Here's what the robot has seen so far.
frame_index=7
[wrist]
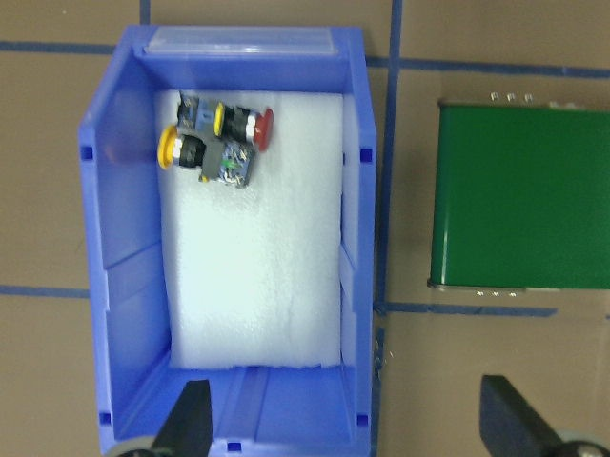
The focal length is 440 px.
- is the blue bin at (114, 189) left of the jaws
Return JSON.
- {"result": true}
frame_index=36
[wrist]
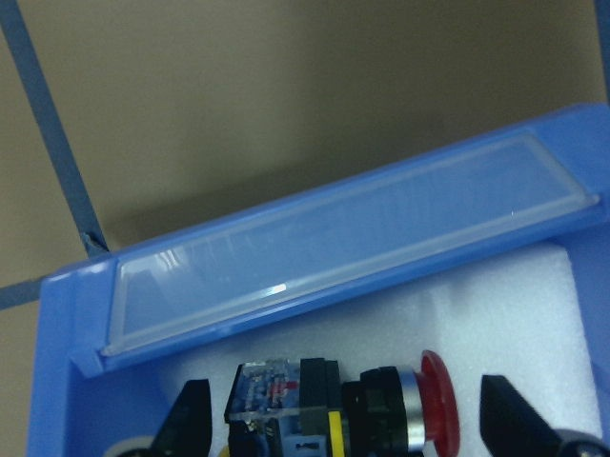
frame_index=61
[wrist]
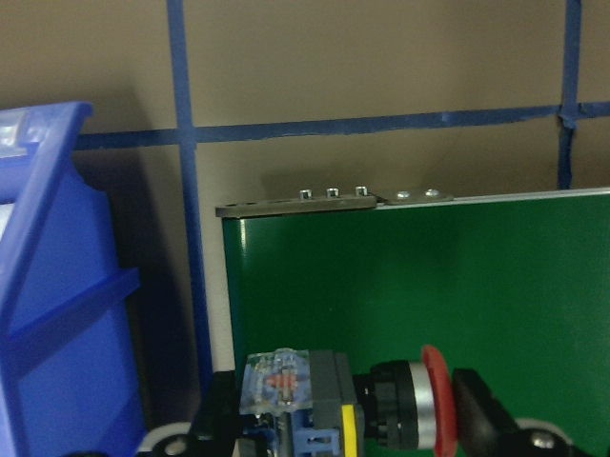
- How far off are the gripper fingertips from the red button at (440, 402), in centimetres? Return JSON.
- {"result_cm": 3.5}
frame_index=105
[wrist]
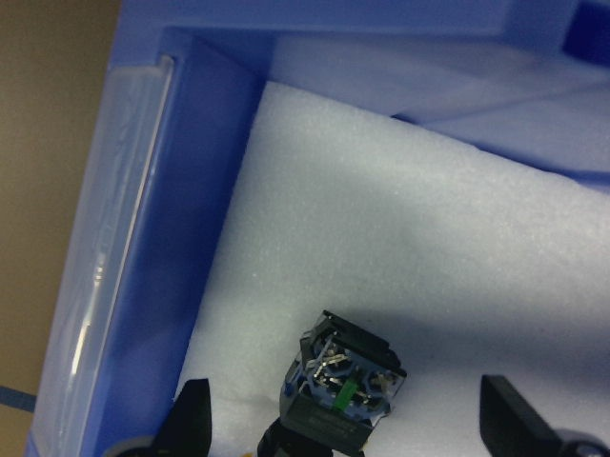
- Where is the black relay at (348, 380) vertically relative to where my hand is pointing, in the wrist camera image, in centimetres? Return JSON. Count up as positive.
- {"up_cm": 0.3}
